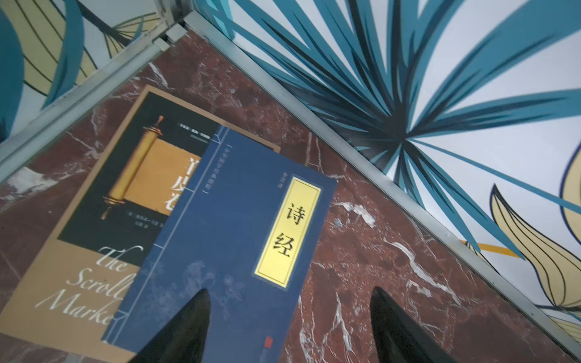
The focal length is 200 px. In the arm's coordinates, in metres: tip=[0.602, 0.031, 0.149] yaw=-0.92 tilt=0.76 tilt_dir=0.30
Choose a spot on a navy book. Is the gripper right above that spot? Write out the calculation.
Navy book: at (234, 245)
Where the gripper would land: (257, 266)
Offset right in the image ≈ -0.021 m
Offset up in the image ≈ 0.017 m
Image right, in the arm's axes = (cos(yaw), sin(yaw)) = (cos(-0.92), sin(-0.92)) = (0.606, -0.796)
Image up, in the arm's axes = (-sin(yaw), cos(yaw)) = (0.796, 0.606)
Move = offset right × image right + offset up × image up = -0.021 × (0.606, -0.796) + 0.017 × (0.796, 0.606) = (0.001, 0.027) m
New position = tip + move = (0.602, 0.031) + (0.001, 0.027) = (0.603, 0.058) m
Distance to move = √(0.001² + 0.027²) = 0.027 m
Lined up (within 0.02 m)? 0.027 ≥ 0.02, so no
